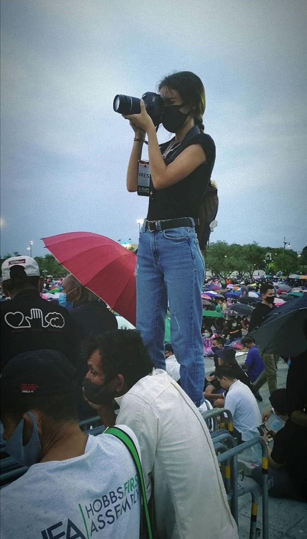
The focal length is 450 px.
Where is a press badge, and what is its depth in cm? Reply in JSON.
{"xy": [144, 179], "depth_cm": 228.0}
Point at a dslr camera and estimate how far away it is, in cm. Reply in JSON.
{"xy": [135, 105], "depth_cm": 201.2}
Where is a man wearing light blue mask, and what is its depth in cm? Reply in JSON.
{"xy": [86, 327], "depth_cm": 240.5}
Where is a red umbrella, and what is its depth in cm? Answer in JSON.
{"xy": [98, 267], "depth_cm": 267.6}
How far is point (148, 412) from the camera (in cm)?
195.8
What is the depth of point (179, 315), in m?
2.192
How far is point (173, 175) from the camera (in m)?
2.100
